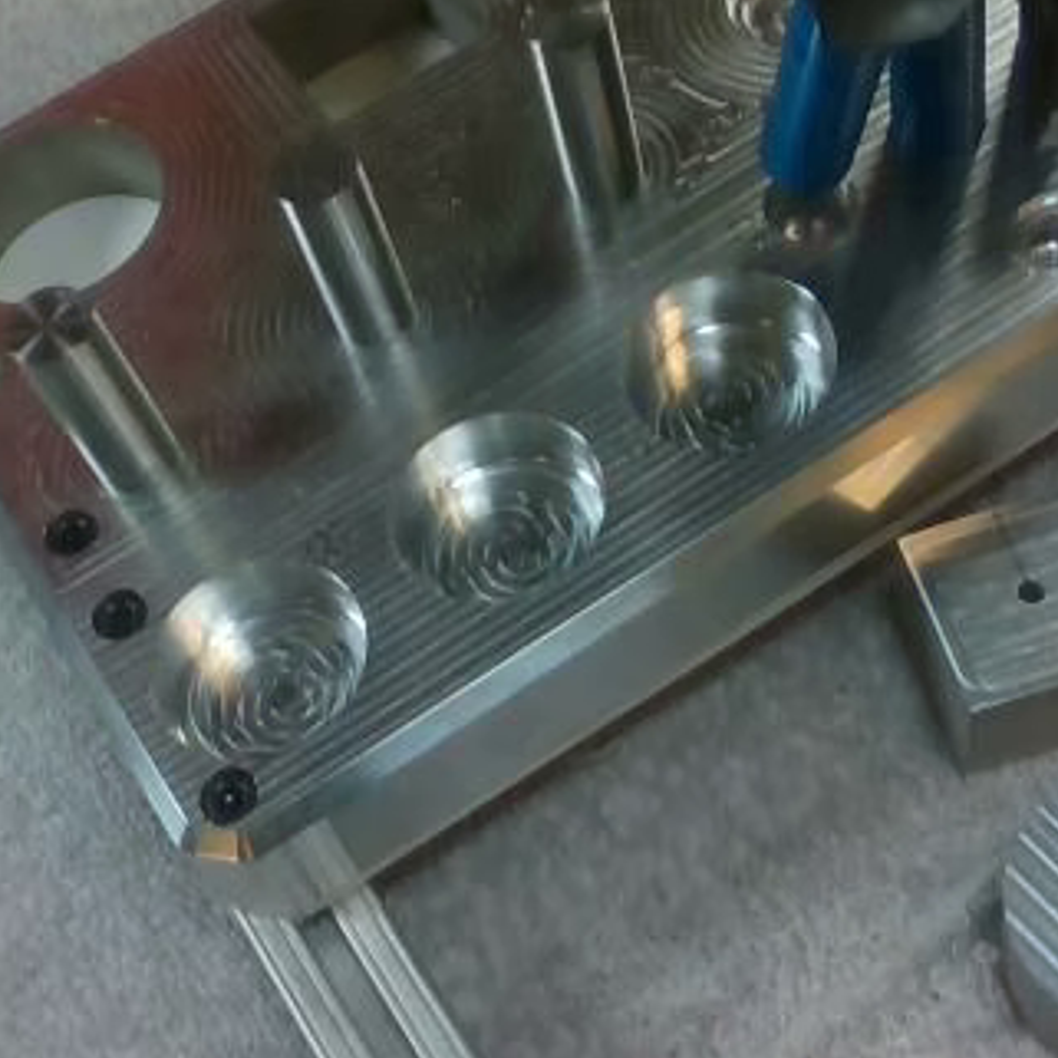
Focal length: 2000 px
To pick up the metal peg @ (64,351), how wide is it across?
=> 0.7 inches
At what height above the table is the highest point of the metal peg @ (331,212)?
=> 4.0 inches
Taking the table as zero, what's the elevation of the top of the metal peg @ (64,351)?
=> 4.0 inches
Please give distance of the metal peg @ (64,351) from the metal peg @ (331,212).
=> 2.1 inches
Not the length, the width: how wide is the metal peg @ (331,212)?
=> 0.6 inches
